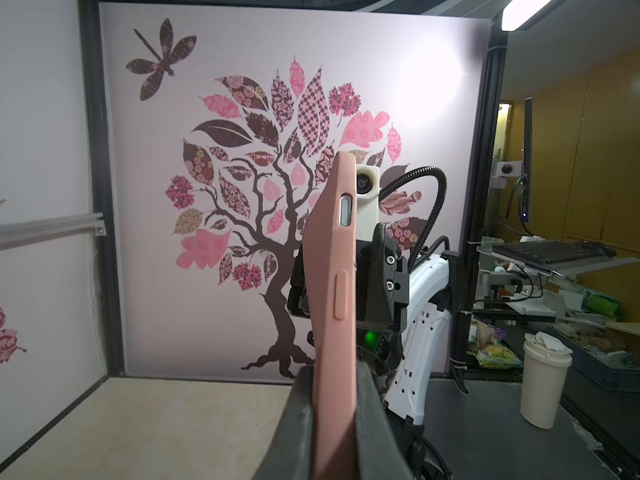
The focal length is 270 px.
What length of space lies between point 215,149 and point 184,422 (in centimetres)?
63.5

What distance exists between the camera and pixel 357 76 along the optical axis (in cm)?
68.9

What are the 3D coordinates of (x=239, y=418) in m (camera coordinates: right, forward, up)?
(-0.190, 0.664, -0.396)

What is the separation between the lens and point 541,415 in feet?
2.083

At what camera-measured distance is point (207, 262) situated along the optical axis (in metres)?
0.796

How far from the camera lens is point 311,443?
0.061 meters

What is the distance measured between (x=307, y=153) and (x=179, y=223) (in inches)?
16.25

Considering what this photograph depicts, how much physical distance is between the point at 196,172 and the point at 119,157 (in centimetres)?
21.9

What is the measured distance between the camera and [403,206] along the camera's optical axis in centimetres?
74.1

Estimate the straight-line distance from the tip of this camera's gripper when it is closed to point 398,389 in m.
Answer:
0.447

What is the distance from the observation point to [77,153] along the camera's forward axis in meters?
0.695

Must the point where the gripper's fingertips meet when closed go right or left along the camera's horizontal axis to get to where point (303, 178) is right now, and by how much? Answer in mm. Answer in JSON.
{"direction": "left", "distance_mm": 46}

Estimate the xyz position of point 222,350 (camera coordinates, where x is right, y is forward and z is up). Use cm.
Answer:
(-29.5, 84.1, -31.2)

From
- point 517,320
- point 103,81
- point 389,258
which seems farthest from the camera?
point 517,320

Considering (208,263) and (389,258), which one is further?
(208,263)

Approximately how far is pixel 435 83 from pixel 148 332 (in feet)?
3.484

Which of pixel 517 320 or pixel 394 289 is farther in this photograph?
pixel 517 320

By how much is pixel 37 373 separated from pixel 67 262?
0.786ft

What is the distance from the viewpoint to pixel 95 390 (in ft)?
2.444

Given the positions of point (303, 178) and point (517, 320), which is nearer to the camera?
point (303, 178)

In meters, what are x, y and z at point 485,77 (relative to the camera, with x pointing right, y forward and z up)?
(0.427, 0.662, 0.393)

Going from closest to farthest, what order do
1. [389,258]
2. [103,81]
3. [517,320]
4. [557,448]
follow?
[389,258], [557,448], [103,81], [517,320]

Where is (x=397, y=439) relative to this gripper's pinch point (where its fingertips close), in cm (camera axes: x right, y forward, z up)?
(12.8, 35.9, -26.3)

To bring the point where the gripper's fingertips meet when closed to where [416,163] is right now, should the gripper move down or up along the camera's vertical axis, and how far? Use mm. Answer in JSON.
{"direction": "up", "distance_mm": 245}

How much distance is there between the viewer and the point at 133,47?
705mm

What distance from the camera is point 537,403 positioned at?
636mm

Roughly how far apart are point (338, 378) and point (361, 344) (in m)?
0.253
